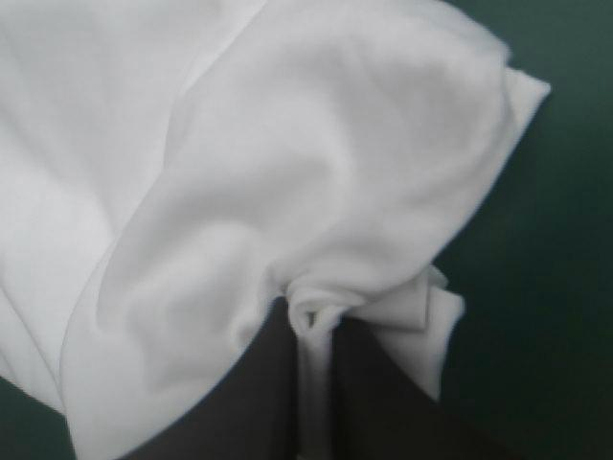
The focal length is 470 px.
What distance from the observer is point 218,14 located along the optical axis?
0.469ft

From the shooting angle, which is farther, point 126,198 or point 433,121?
point 126,198

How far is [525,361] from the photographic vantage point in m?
0.109

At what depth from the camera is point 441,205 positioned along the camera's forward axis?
115 mm

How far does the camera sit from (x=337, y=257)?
0.393 feet

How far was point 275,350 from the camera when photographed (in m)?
0.091

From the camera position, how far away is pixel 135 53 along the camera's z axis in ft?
0.522

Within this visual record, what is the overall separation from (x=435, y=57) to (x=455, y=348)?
0.070 metres

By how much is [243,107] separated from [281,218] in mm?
33

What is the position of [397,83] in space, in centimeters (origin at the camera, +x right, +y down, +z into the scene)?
(2.3, -3.1, 11.7)

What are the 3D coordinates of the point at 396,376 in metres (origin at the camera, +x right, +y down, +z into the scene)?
(0.016, 0.029, 0.082)

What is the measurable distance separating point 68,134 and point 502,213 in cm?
15.3

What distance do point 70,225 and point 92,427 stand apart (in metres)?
0.073

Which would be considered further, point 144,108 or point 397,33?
point 144,108

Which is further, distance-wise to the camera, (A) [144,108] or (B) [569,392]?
(A) [144,108]

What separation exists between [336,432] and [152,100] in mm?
117

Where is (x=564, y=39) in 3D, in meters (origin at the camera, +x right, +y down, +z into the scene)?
(0.053, -0.034, 0.097)

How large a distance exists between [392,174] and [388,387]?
56 mm

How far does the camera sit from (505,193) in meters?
0.107

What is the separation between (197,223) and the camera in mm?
144

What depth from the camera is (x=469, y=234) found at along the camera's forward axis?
0.113 meters
